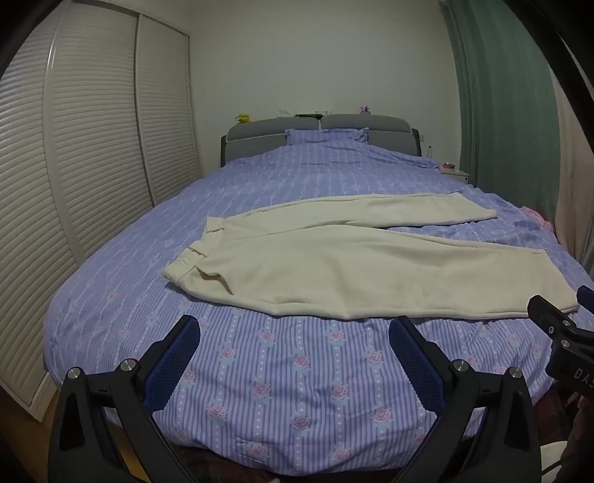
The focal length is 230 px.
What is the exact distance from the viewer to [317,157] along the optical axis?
1.50 meters

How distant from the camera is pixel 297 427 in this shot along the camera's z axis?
0.683 ft

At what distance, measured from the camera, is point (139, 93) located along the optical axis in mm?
1206

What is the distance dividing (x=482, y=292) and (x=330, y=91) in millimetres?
2317

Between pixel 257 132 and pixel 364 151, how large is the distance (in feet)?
3.40

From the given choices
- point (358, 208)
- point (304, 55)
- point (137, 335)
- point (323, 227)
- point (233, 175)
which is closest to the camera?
point (137, 335)

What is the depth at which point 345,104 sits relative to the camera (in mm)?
1931

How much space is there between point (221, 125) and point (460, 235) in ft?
8.19

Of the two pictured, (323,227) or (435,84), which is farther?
(435,84)

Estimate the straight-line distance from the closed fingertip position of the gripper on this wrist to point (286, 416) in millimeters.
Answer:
183

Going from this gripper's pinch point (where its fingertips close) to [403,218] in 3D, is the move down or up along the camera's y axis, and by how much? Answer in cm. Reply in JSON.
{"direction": "up", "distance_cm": 12.5}

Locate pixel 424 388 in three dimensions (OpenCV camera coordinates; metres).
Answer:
(0.054, 0.057, 0.072)

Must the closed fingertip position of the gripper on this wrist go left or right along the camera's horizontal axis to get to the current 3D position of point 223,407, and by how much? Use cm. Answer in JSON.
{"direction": "left", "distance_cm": 8.7}

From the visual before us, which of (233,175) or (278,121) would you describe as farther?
(278,121)

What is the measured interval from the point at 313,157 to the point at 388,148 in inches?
30.17

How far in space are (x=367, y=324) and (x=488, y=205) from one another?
0.80 meters

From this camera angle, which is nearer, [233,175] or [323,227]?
[323,227]

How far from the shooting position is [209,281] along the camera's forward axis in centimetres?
40.3

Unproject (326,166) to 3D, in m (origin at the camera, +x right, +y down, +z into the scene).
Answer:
(0.198, -0.533, 1.341)

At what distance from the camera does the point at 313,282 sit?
394 mm

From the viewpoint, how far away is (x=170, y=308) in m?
0.35

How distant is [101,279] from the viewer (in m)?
0.43

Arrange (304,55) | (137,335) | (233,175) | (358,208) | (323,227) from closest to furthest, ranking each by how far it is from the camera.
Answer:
(137,335) < (323,227) < (358,208) < (233,175) < (304,55)

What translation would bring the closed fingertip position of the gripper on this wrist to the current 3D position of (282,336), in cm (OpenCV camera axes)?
(-1.8, 8.8, 18.7)

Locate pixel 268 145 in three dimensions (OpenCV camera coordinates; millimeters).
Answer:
(-233, -960, 1892)

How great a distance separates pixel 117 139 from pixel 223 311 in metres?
1.68

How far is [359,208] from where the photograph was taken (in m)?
0.63
